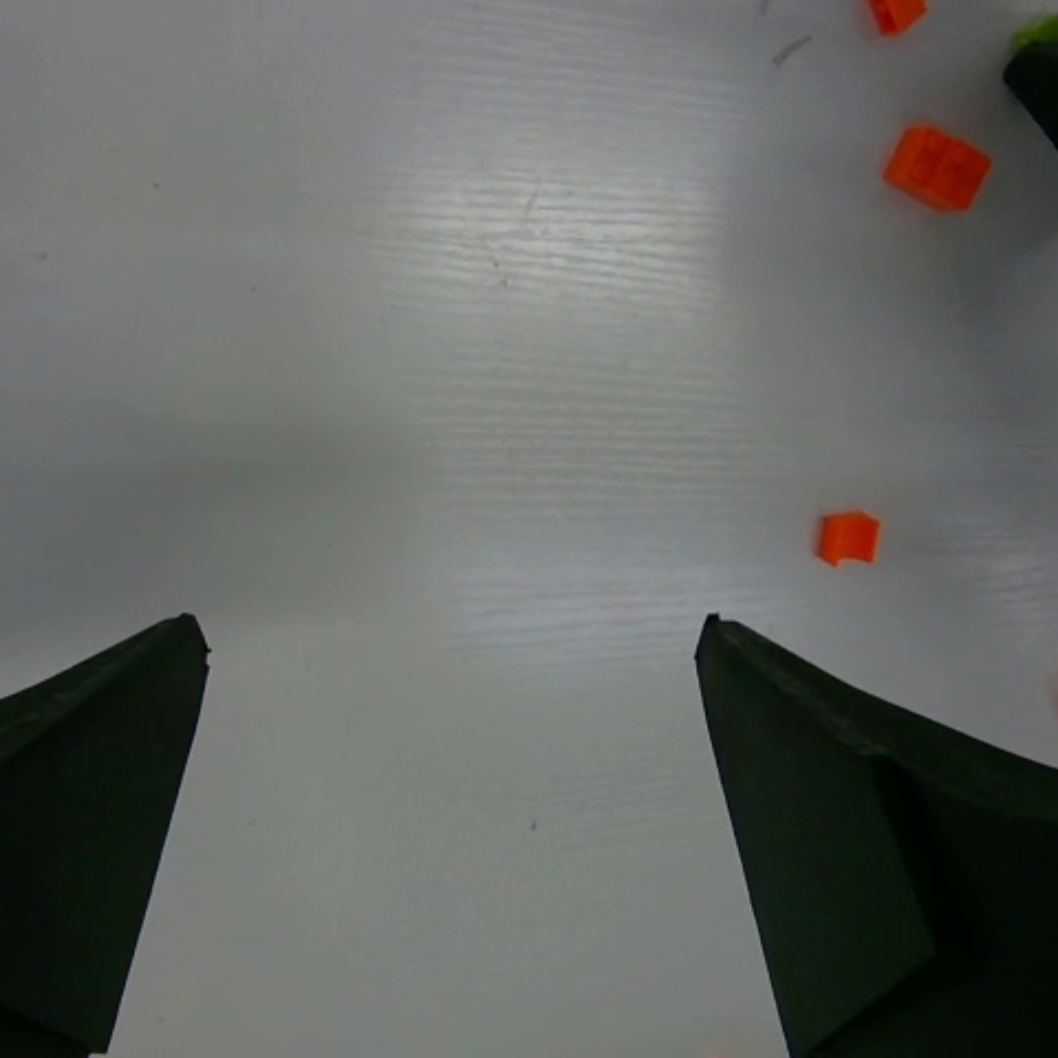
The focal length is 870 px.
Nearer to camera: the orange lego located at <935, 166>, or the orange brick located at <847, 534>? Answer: the orange lego
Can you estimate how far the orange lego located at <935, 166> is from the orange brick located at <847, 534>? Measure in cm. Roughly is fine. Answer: roughly 12 cm
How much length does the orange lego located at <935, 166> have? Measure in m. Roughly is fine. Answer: roughly 0.03 m
